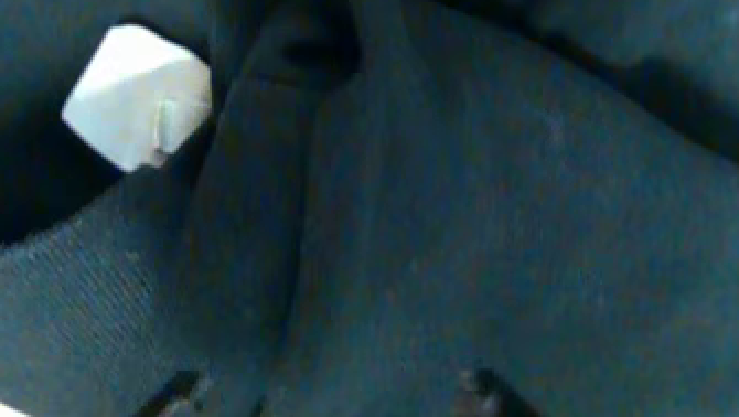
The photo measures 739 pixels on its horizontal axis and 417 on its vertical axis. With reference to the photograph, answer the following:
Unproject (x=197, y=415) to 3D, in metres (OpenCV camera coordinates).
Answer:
(-0.021, 0.025, 0.088)

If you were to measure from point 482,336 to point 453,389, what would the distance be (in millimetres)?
12

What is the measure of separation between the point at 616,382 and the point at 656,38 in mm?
74

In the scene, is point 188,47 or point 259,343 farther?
point 188,47

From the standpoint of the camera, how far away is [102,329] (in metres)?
0.136

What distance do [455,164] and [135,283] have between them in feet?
0.206

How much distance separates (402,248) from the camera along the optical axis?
12.8cm

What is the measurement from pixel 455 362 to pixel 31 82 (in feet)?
0.340

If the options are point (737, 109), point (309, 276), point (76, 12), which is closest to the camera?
point (309, 276)

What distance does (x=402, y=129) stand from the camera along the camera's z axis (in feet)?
0.420

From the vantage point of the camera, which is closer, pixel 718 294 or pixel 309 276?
pixel 309 276

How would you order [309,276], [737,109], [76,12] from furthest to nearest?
[737,109] → [76,12] → [309,276]

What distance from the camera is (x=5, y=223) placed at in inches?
5.89

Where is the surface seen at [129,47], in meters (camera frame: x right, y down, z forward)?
(-0.052, -0.035, 0.150)

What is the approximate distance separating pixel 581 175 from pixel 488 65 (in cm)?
2.8

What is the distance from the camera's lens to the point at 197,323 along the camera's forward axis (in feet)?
0.421

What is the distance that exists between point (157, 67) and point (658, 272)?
11.3cm

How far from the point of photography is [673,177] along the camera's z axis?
14.9 centimetres

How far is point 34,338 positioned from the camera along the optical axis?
5.41 inches

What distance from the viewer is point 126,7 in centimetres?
14.8

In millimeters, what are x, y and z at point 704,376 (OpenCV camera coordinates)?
(71, 35, 158)

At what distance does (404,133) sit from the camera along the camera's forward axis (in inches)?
5.04
